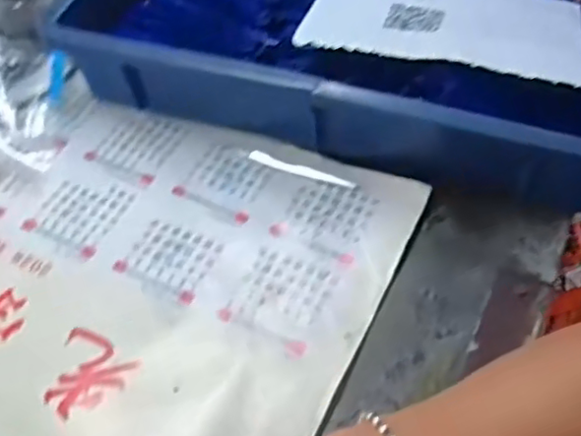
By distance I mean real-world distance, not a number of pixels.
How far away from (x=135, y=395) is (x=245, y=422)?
70mm

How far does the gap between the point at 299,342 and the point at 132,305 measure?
11.4cm

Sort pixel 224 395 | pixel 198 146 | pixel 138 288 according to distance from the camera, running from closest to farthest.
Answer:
1. pixel 224 395
2. pixel 138 288
3. pixel 198 146

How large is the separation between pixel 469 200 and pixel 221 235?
177 millimetres

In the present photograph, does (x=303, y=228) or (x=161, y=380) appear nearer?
(x=161, y=380)

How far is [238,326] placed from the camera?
39.0 cm

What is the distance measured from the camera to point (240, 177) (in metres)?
0.462

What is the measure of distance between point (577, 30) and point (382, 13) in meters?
0.150

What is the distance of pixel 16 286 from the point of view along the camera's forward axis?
1.369 feet

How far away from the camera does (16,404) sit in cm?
36.9

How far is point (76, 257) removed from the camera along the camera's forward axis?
0.429m

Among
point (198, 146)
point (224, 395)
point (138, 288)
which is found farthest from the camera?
point (198, 146)

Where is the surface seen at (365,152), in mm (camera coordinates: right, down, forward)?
(55, -48, 448)

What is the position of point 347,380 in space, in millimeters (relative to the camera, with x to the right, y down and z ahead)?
(34, 97, 366)

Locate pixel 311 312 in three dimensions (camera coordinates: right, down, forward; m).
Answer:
(0.014, 0.060, 0.391)

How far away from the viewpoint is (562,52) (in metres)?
0.438

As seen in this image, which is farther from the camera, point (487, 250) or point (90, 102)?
point (90, 102)

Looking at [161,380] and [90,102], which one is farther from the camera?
[90,102]

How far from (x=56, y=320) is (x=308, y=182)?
0.196 metres

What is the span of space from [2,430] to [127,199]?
174 mm

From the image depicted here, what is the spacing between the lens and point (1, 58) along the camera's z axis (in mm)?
491

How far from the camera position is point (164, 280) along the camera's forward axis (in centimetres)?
41.5

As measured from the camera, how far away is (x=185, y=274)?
1.366 feet
